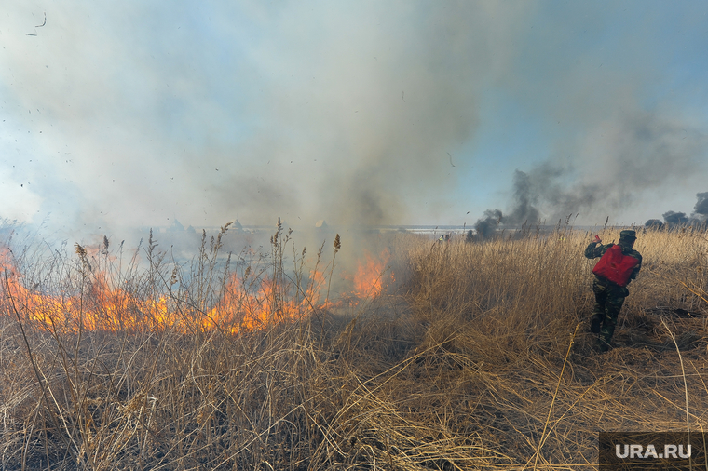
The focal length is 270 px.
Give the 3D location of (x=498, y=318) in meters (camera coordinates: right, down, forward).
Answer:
(2.49, 1.43, 4.64)

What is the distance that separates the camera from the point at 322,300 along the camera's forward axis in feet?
22.1

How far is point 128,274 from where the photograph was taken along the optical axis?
465 cm

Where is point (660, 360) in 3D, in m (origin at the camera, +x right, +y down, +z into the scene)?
(4.26, 1.75, 3.77)

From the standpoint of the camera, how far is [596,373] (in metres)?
3.47

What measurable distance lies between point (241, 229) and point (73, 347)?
7.99m

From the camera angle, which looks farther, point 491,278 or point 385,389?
point 491,278

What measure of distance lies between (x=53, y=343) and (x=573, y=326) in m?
7.14

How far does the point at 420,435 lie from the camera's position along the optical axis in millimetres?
2176

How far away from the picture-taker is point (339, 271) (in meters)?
8.93

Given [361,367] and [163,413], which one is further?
[361,367]

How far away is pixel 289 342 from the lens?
2.54 metres

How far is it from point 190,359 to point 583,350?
5269 mm

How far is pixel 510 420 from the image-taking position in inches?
97.4

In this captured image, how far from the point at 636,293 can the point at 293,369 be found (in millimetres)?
6939

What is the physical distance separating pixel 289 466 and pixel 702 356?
5692 mm

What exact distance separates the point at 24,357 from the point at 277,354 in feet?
7.35

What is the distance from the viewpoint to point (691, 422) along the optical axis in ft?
7.84

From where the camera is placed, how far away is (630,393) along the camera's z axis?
118 inches

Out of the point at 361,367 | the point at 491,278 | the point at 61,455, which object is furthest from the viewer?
the point at 491,278

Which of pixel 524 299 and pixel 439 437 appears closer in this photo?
pixel 439 437

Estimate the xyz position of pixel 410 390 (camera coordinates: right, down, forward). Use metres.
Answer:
(0.60, 1.66, 2.88)

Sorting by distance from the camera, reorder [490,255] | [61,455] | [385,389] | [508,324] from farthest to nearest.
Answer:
[490,255]
[508,324]
[385,389]
[61,455]
